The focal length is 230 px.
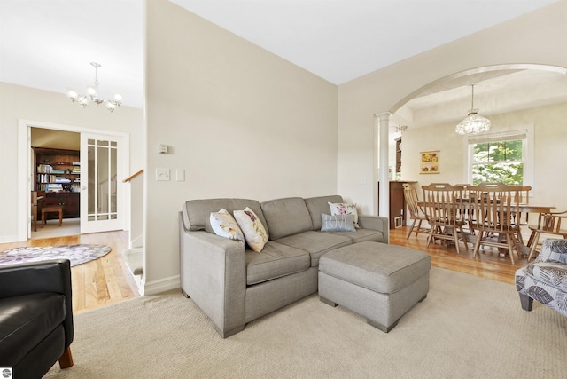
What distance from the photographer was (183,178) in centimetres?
231

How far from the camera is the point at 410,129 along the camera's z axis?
242 inches

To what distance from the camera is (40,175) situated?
21.6 ft

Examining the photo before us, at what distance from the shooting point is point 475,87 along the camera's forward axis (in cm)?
439

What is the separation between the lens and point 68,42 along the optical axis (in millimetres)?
2857

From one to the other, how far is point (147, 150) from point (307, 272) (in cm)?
178

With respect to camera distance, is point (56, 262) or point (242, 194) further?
point (242, 194)

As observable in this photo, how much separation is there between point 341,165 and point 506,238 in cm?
245

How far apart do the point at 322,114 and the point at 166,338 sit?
3.46 metres

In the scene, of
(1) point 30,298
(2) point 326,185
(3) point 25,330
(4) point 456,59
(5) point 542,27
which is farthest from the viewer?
(2) point 326,185

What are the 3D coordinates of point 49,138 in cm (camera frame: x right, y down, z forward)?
(-641, -141, 639)

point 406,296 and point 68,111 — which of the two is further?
point 68,111

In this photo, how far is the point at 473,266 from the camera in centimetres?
283

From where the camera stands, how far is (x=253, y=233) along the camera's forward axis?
2018 mm

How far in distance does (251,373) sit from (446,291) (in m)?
1.93

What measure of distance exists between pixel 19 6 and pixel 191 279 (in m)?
3.15

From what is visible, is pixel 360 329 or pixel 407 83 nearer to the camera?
pixel 360 329

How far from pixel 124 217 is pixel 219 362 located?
488cm

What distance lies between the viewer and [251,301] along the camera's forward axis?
162 cm

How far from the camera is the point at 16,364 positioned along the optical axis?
2.76 feet

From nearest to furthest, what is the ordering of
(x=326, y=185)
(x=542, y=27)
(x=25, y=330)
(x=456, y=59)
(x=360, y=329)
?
(x=25, y=330) → (x=360, y=329) → (x=542, y=27) → (x=456, y=59) → (x=326, y=185)

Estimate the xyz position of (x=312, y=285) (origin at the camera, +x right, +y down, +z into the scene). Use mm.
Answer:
(251, 834, 2037)

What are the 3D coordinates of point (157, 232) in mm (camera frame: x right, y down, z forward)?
(-1165, 393, 2156)
